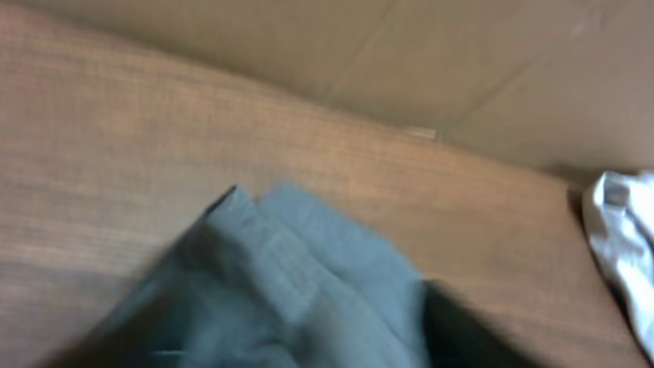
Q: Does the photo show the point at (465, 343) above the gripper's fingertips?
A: no
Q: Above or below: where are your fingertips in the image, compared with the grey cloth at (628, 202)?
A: below
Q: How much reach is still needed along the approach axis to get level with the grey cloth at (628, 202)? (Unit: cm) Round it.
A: 24
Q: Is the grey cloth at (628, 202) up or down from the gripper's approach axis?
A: down
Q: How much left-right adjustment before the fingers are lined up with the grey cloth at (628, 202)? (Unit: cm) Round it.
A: right 31
